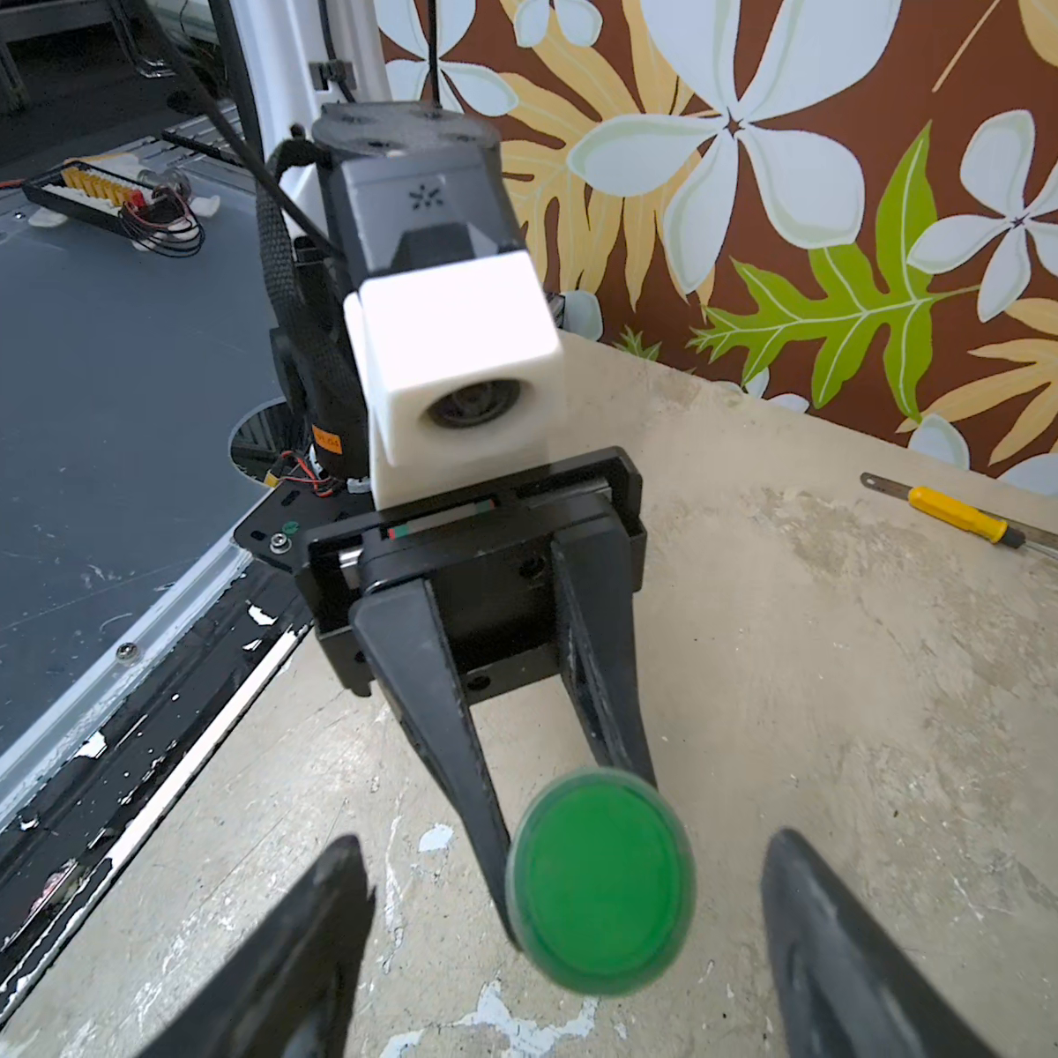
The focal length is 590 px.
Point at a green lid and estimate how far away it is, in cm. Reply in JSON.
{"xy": [598, 861], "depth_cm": 10.4}
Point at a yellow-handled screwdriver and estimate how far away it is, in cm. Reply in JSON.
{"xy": [945, 509], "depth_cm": 49.2}
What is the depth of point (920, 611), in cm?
43.7
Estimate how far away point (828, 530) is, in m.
0.479
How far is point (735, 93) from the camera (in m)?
0.468
